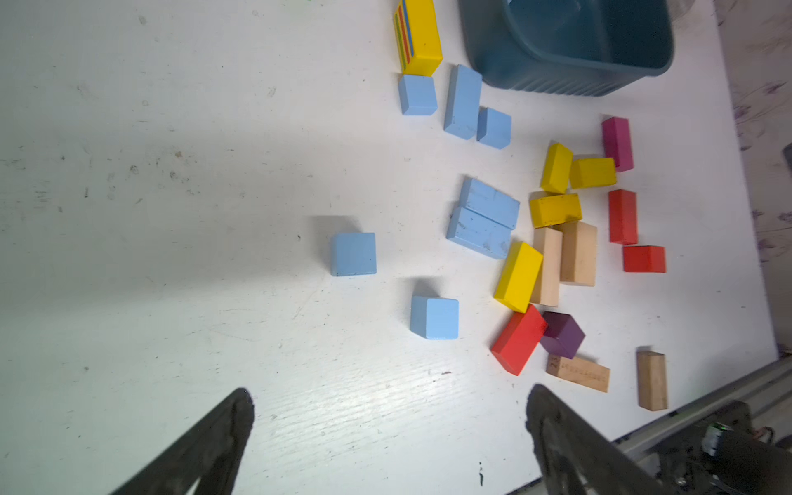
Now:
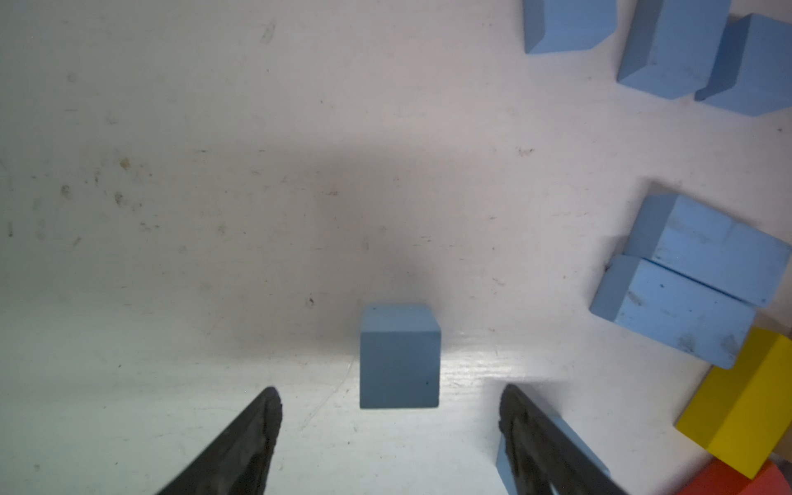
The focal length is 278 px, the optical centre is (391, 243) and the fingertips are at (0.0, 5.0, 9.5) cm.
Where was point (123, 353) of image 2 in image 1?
[168, 275]
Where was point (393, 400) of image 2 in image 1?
[353, 270]
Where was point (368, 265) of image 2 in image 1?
[331, 215]
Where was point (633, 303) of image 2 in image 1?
[461, 227]
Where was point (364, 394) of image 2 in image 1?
[339, 268]
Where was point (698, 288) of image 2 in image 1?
[486, 220]
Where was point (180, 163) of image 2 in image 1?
[216, 156]
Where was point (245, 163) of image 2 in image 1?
[258, 158]
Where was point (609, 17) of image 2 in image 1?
[434, 102]
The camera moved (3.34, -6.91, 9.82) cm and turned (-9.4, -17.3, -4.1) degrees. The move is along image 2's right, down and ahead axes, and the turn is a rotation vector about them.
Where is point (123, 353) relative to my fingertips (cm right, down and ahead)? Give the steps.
Match in image 1: (168, 275)
Lens distortion: small
Corrected for the turn = (168, 275) rotated by (9.4, 17.3, 4.1) degrees = (282, 217)
Disparity in x = 282 - 123 = 159 px
Pixels from centre = 282 - 391 = -109 px
Depth = (focal length * move right - pixels from centre * move ahead) / disparity = (278 * 3.34 - (-109) * 9.82) / 159 = (928.52 - (-1070.38)) / 159 = 1998.9 / 159 = 12.6 cm
Right of the camera ≈ -12.1 cm
Down from the camera ≈ 4.7 cm
From the fingertips = (right, down, depth) - fingertips = (-12.1, 4.7, 12.6) - (0.0, 5.0, 9.5) = (-12.1, -0.3, 3.1) cm
Is that point where the fingertips would close? no
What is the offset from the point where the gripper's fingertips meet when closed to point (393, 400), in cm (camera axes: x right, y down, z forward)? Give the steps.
Match in image 1: (353, 270)
Lens distortion: small
Corrected for the turn = (353, 270) rotated by (9.4, 17.3, 4.1) degrees = (438, 224)
Disparity in y = 224 - 400 = -176 px
Pixels from centre = 224 - 243 = -19 px
Depth = (focal length * move down - pixels from centre * move ahead) / disparity = (278 * (-6.91) - (-19) * 9.82) / (-176) = (-1920.98 - (-186.58)) / (-176) = -1734.4 / (-176) = 9.9 cm
Right of the camera ≈ 0.1 cm
Down from the camera ≈ 5.2 cm
From the fingertips = (right, down, depth) - fingertips = (0.1, 5.2, 9.9) - (0.0, 5.0, 9.5) = (0.1, 0.2, 0.4) cm
Is that point where the fingertips would close? yes
